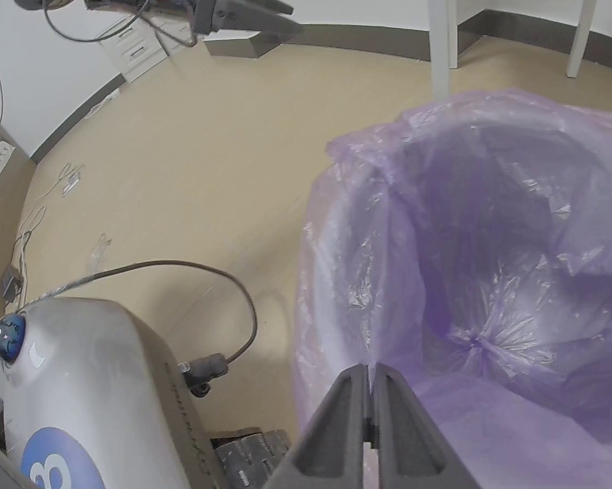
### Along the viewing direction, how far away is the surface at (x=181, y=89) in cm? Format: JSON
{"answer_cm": 119.7}

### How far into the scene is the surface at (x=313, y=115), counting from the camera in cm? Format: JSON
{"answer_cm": 65.7}

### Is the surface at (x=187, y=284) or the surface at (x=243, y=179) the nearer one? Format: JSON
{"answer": "surface at (x=187, y=284)"}

